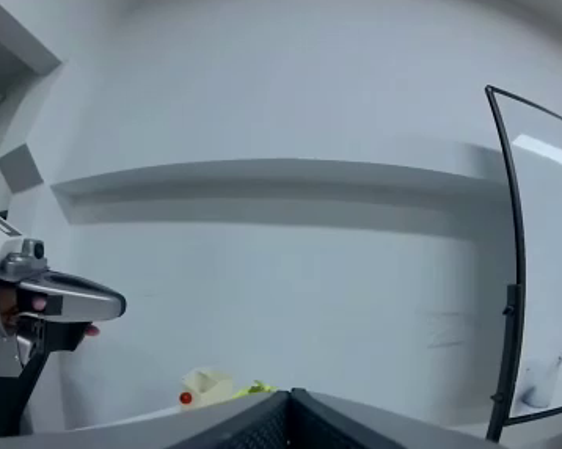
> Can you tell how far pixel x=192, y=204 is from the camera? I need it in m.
0.885 m
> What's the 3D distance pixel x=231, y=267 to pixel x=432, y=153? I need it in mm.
747 mm
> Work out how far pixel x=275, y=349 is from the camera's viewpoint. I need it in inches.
27.3 in
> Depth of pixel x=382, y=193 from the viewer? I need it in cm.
79.2 cm
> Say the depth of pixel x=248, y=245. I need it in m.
0.806 m
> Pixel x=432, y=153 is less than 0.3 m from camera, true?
no
